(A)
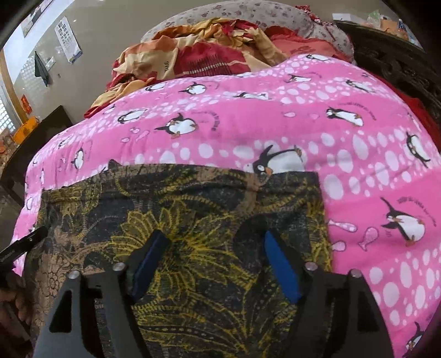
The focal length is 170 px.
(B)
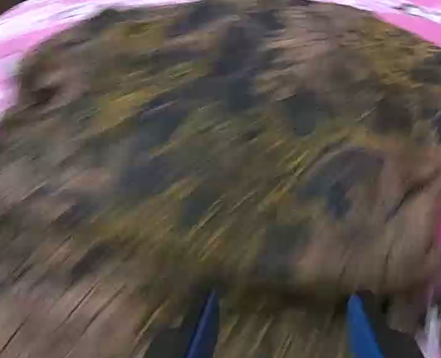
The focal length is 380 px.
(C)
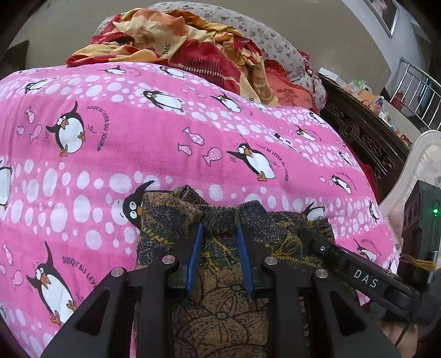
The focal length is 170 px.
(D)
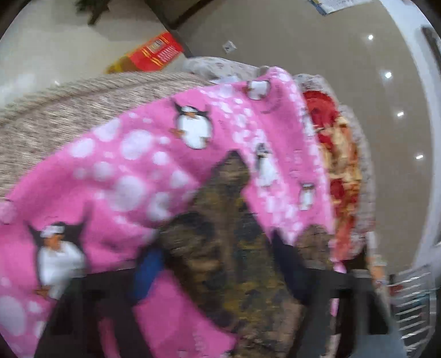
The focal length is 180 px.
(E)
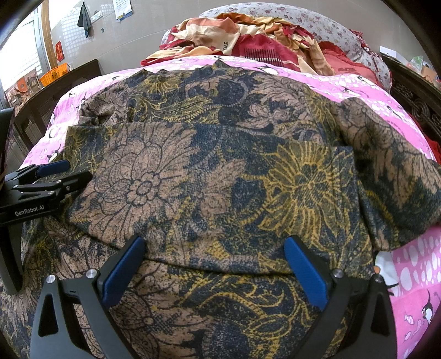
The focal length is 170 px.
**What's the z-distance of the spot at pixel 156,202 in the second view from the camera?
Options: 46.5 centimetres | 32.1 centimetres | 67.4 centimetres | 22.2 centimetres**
22.2 centimetres

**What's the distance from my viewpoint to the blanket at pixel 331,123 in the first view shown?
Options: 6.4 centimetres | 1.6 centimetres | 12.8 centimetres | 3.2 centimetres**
12.8 centimetres

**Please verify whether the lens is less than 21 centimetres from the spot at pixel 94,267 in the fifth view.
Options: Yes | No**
Yes

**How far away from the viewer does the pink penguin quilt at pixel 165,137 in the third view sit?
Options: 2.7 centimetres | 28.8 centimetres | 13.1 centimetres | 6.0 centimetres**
13.1 centimetres

